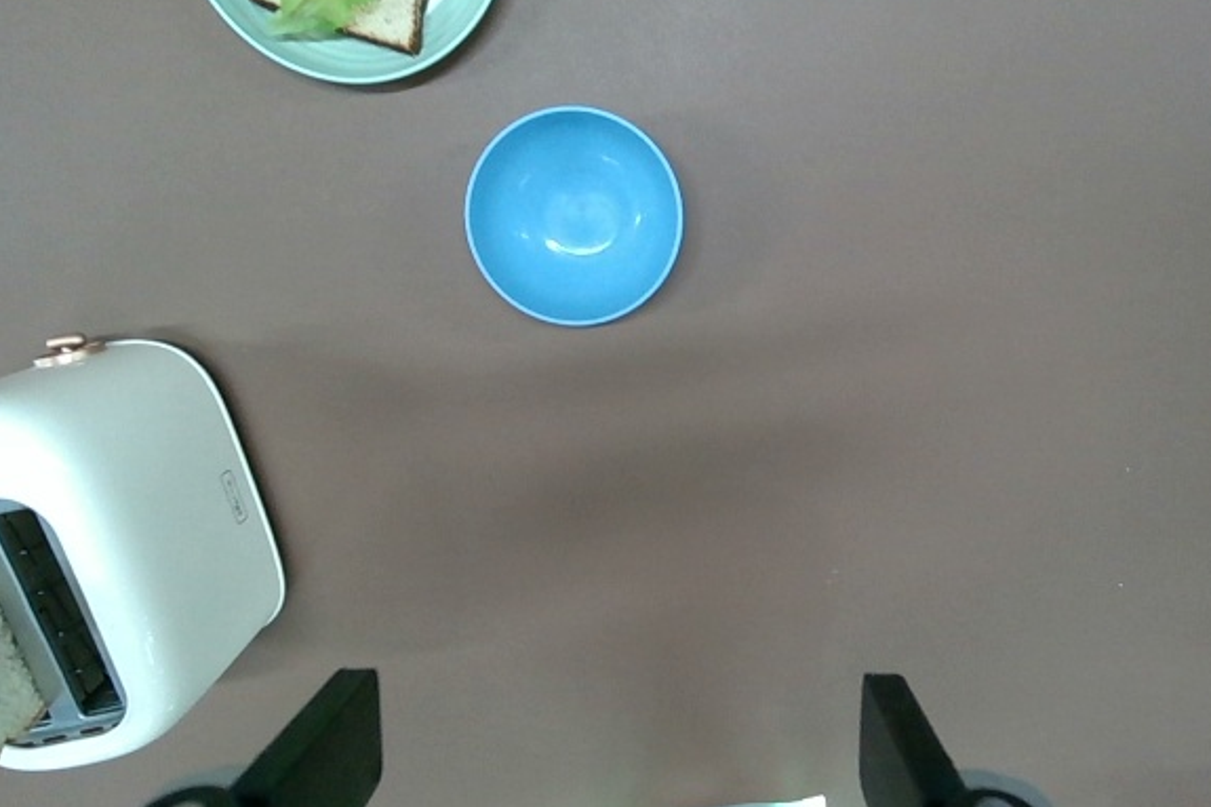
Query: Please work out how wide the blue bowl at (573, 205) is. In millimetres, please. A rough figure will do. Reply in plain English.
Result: Approximately 136 millimetres.
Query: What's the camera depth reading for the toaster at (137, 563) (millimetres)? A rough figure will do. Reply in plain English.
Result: It's 462 millimetres away.
